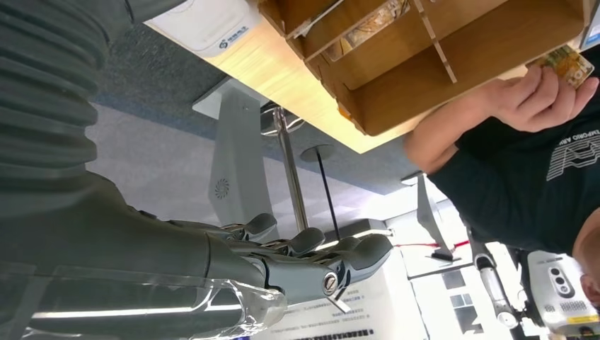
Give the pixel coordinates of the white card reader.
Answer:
[205,25]

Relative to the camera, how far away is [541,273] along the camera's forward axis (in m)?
1.471

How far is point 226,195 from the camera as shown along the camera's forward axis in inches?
53.30

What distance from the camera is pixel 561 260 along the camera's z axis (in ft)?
4.717

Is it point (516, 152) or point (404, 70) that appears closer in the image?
point (404, 70)

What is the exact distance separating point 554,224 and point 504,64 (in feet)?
2.058

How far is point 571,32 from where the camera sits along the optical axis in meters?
0.244

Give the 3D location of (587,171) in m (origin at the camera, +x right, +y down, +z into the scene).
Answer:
(0.664, -0.005, 0.694)

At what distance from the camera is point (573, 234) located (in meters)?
0.689

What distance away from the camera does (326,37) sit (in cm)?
26.2

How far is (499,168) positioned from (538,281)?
1.135m

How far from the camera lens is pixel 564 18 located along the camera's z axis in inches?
9.81

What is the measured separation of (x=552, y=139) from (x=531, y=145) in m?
0.047

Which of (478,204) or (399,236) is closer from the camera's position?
(478,204)

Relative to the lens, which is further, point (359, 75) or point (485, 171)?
point (485, 171)

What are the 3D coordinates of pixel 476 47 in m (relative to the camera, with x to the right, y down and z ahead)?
(0.166, -0.118, 0.283)

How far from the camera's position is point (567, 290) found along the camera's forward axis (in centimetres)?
139.9

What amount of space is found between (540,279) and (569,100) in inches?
58.70
